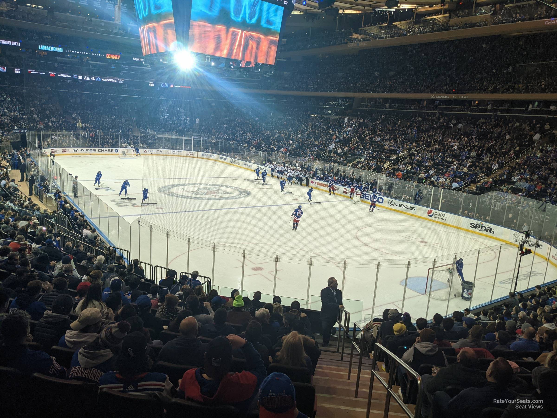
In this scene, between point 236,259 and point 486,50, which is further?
point 486,50

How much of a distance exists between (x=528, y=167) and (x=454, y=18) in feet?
54.1

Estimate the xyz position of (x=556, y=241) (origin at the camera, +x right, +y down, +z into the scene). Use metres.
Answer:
(10.26, 1.19, 15.52)

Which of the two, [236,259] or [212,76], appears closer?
[236,259]

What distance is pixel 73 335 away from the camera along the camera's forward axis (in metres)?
3.87

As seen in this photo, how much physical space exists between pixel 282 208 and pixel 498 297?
14.4 meters

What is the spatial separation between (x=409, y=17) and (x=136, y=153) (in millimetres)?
29809

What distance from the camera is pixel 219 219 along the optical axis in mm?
20984

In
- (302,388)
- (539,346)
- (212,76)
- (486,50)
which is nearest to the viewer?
(302,388)

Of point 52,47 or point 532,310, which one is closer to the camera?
point 532,310

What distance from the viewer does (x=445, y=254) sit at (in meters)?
16.9

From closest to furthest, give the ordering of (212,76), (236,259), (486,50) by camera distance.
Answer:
(236,259)
(486,50)
(212,76)

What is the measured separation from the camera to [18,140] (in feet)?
118

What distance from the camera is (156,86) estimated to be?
56688 mm

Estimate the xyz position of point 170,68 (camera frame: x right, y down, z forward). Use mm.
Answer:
(-14728, -19116, 57250)

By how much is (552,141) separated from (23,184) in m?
31.9

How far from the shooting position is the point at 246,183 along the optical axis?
32.4m

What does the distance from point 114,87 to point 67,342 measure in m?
57.1

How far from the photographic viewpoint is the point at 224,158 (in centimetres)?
4178

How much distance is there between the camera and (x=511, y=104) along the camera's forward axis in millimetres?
30672

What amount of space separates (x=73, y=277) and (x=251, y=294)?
4903 millimetres

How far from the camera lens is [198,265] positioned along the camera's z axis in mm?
13414

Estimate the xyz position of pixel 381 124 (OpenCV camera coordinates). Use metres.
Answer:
(9.80, -7.97, 39.88)
